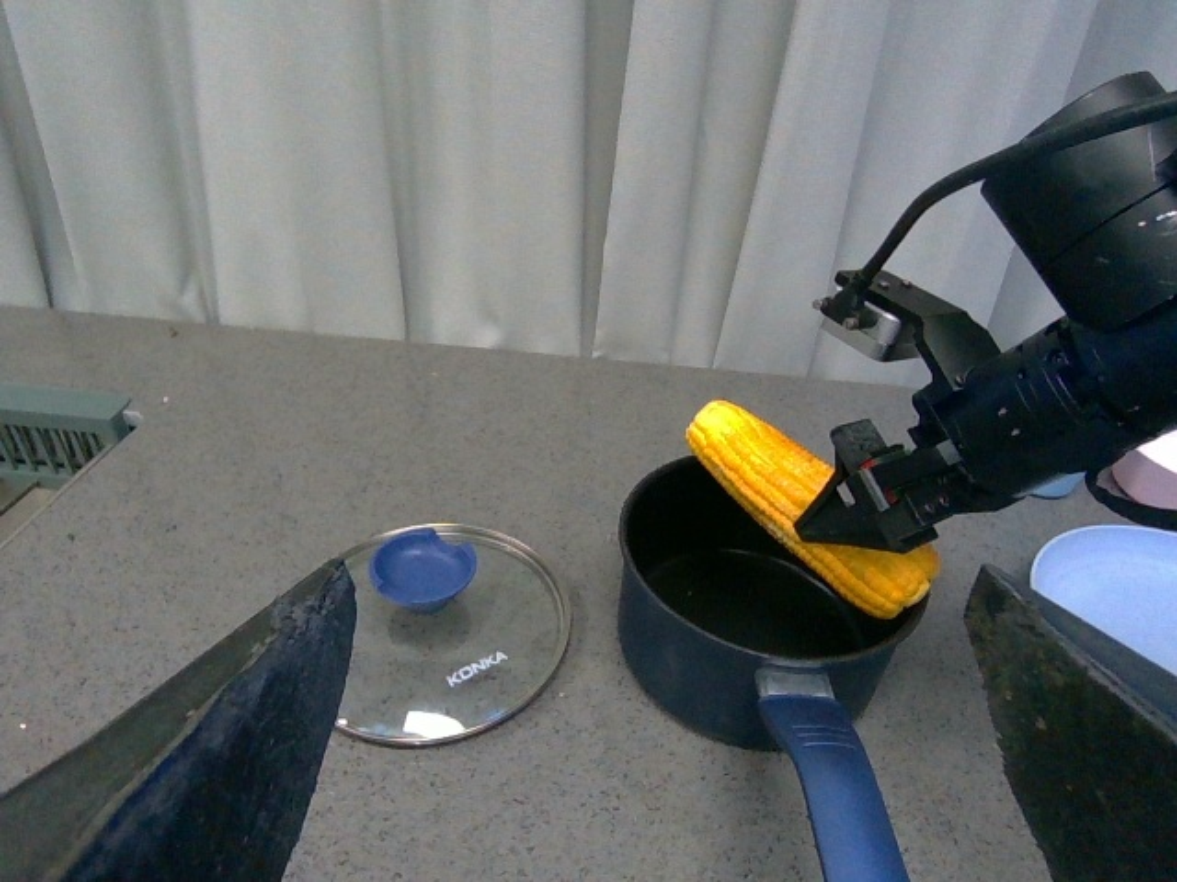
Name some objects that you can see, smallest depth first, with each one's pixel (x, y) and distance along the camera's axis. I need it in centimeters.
blue object: [852, 829], 26.2 cm
blue object: [416, 570], 42.1 cm
glass pot lid: [458, 629], 44.3 cm
black pot: [725, 629], 44.9 cm
blue plate: [1120, 581], 50.7 cm
green dish rack: [46, 434], 63.4 cm

